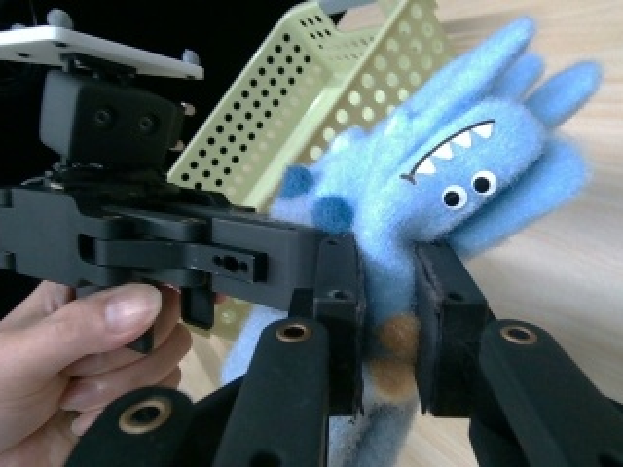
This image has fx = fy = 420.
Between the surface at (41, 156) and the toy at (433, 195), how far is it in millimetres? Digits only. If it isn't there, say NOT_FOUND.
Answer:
1000
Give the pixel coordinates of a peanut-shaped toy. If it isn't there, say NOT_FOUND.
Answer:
NOT_FOUND
